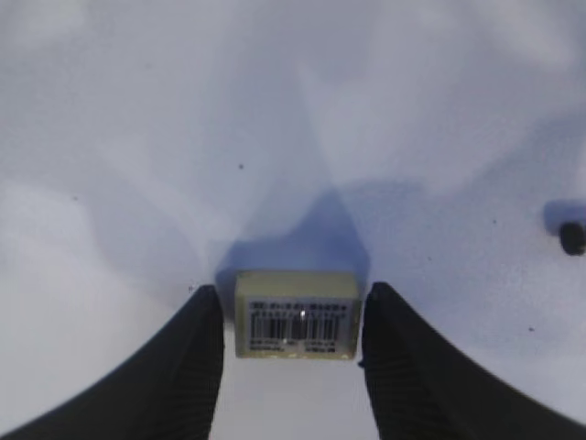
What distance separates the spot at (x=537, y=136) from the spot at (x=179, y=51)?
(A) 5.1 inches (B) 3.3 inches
(B) 3.3 inches
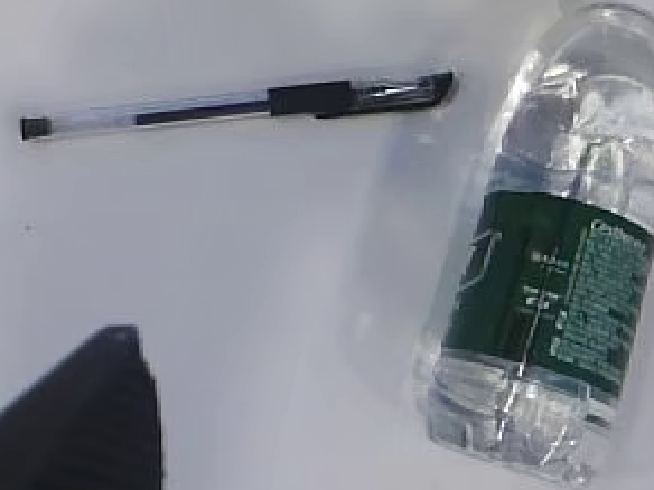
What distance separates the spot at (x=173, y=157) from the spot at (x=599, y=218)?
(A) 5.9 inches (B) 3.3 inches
(A) 5.9 inches
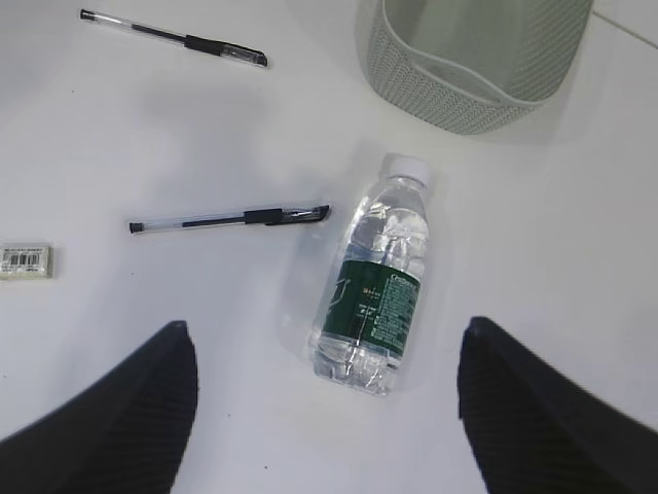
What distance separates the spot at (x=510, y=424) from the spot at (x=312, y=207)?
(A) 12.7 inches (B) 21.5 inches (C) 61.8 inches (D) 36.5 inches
(A) 12.7 inches
